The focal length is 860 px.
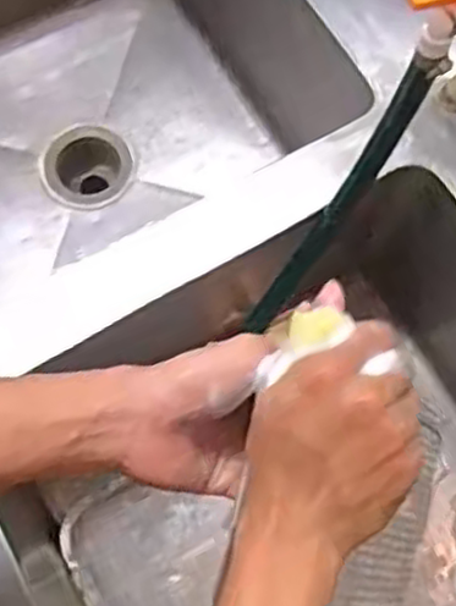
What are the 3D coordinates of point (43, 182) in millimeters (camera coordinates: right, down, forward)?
(-234, -152, 1079)

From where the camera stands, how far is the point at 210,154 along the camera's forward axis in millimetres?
1090

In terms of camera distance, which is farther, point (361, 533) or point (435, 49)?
point (435, 49)

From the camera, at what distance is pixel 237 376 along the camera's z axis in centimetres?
48.5

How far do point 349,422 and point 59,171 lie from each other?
2.415ft

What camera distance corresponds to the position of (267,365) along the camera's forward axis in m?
0.484

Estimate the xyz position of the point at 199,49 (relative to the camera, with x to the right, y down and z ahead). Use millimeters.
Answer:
(-38, -341, 1129)

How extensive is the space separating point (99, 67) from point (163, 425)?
762 millimetres

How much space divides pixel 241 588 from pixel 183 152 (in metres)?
0.734

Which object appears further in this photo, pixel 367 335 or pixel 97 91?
pixel 97 91

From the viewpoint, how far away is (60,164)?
3.567 feet

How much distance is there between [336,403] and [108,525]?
551mm

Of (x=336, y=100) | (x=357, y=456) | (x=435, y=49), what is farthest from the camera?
(x=336, y=100)

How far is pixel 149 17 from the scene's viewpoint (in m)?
1.143

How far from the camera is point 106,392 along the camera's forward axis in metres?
0.483

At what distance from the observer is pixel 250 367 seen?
1.603ft

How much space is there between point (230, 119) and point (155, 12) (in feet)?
0.633

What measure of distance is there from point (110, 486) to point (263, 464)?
50.5cm

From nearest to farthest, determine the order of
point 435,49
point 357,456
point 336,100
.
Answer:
point 357,456
point 435,49
point 336,100

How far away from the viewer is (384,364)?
0.466 m

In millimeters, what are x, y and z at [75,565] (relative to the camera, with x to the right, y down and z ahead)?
(-153, 260, 895)

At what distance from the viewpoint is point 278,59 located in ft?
3.604
